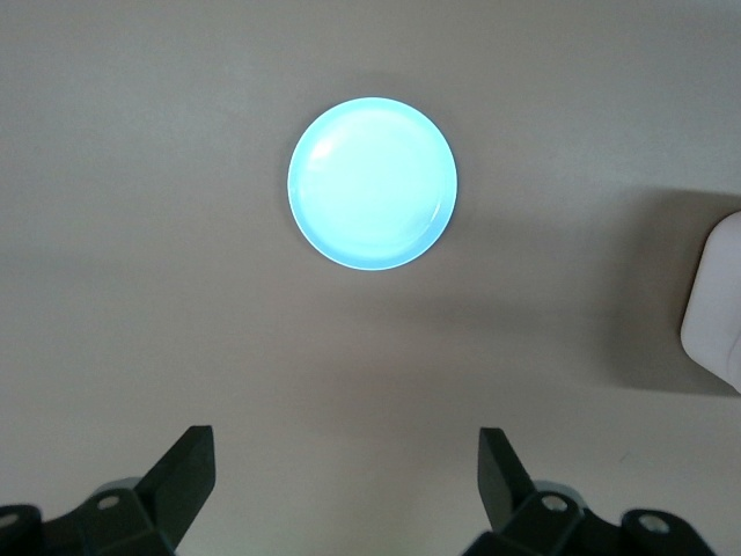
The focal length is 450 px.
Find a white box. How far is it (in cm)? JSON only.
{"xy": [717, 301], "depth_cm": 49.8}
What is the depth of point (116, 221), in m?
0.505
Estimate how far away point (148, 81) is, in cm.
47.2
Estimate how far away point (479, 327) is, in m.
0.556
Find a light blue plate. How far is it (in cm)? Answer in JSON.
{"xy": [371, 184], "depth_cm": 50.2}
